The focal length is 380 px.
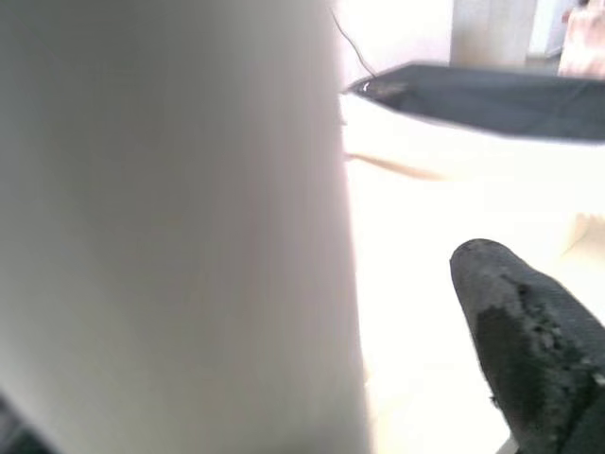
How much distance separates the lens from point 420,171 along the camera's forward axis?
0.33 metres

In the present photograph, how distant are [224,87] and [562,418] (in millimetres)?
79

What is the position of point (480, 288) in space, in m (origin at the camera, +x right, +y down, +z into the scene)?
(0.037, 0.014, 0.079)

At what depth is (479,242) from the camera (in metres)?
0.10

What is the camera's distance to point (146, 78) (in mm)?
61

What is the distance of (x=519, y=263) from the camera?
8.3cm

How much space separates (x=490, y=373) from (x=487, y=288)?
0.02 m

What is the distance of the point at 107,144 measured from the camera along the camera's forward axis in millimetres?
62

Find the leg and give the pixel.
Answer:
(171, 228)

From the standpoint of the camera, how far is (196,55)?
2.52 inches

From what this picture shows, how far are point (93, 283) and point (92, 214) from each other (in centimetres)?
1.2

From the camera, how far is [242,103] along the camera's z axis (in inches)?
2.78

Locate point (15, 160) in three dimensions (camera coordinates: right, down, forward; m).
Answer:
(-0.047, -0.010, 0.063)

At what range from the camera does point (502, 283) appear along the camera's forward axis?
7.5cm

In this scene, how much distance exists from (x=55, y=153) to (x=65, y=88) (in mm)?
11
